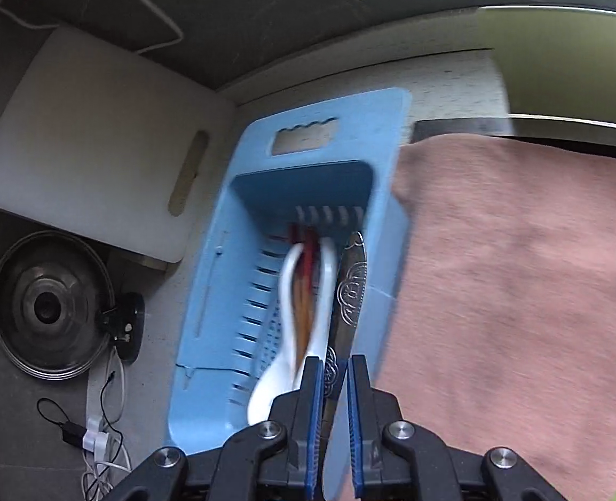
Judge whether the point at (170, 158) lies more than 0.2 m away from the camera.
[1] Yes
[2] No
1
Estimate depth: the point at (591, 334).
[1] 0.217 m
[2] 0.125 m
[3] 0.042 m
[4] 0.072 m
2
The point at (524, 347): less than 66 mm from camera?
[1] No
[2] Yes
1
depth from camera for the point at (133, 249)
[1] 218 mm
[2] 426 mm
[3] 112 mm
2
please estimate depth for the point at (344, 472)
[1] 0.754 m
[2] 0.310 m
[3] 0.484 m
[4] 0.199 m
4
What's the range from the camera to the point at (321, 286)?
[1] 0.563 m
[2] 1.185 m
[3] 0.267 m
3
